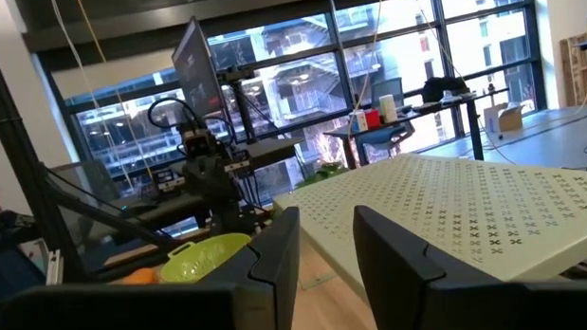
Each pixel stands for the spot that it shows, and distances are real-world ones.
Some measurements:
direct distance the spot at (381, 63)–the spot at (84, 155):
3.7 m
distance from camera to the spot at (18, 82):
3.0 m
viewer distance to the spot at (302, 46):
3.8 m
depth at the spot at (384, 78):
4.0 m
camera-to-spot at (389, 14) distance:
4.0 m
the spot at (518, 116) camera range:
4.1 m
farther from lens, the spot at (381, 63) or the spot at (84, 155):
the spot at (381, 63)
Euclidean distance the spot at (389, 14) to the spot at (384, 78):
0.8 m
